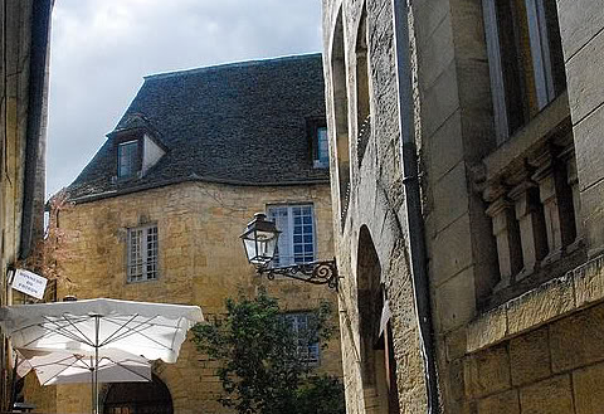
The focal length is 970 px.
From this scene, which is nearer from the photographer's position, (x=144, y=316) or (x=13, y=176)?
(x=144, y=316)

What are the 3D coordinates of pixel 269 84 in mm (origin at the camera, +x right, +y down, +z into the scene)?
(-859, -3231, 25863)

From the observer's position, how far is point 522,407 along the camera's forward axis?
14.0 ft

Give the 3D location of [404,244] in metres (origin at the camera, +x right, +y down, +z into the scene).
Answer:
(0.63, 0.24, 6.08)

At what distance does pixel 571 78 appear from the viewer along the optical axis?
3.87 metres

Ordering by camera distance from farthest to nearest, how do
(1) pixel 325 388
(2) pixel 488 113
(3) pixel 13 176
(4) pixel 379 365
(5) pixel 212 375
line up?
(5) pixel 212 375, (1) pixel 325 388, (3) pixel 13 176, (4) pixel 379 365, (2) pixel 488 113

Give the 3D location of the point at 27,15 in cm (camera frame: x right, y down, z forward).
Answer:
(-278, -194, 971)

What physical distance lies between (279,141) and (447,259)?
18345 millimetres

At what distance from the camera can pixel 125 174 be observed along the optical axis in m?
22.9

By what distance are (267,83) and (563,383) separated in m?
22.4

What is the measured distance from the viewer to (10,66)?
342 inches

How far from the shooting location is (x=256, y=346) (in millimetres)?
18696

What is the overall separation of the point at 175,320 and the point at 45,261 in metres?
10.9

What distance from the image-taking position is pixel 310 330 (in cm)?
1975

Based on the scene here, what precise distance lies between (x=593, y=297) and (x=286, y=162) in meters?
19.2

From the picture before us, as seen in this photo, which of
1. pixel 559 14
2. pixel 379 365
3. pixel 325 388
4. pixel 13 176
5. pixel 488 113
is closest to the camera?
pixel 559 14

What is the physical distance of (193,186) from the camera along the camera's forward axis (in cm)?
2157

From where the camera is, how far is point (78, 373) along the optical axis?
1363 cm

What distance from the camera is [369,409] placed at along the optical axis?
345 inches

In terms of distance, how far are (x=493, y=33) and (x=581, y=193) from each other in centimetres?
171

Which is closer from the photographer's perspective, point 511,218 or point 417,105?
point 511,218

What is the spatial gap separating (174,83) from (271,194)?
6224 mm

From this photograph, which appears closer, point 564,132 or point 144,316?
point 564,132
